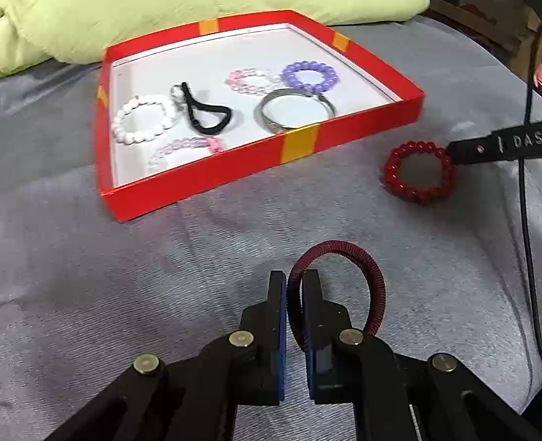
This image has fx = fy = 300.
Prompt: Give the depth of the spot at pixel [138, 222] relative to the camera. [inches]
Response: approx. 7.3 inches

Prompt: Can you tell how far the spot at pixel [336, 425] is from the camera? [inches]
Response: approx. 4.7 inches

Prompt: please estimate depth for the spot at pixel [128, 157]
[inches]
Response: approx. 8.6 inches

